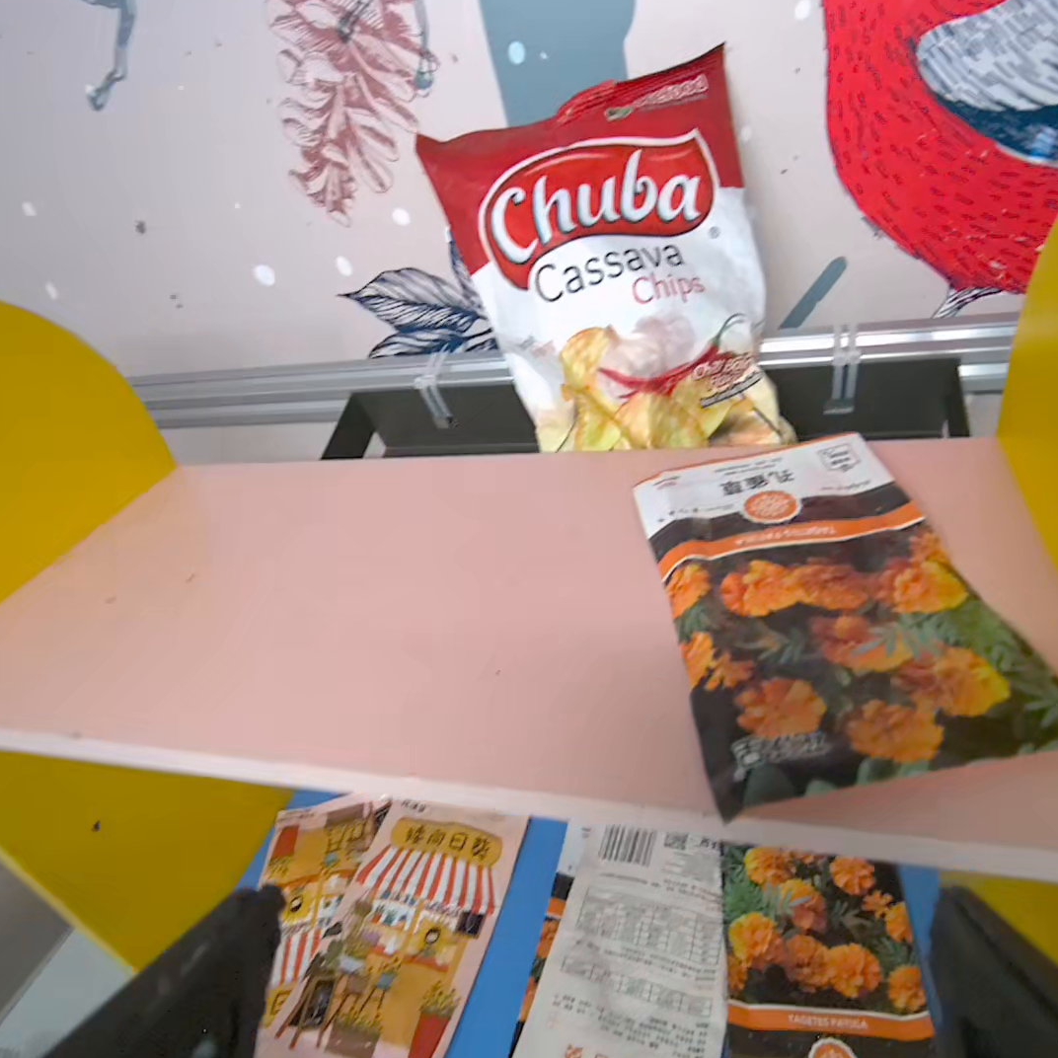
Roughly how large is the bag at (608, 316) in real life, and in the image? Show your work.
Real span: about 19.0 cm
Edge pixels: (569, 100), (633, 447)
Span in pixels = sqrt((633 - 569)^2 + (447 - 100)^2) = 353 px
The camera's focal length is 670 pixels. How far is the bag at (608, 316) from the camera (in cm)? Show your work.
Depth = focal length * real span / span in pixels = 670 * 19.0 / 353 = 36.1 cm
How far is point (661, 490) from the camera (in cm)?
30.5
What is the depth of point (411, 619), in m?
0.27
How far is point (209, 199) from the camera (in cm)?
49.0
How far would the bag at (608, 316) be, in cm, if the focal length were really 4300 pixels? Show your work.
Depth = focal length * real span / span in pixels = 4300 * 19.0 / 353 = 231.4 cm
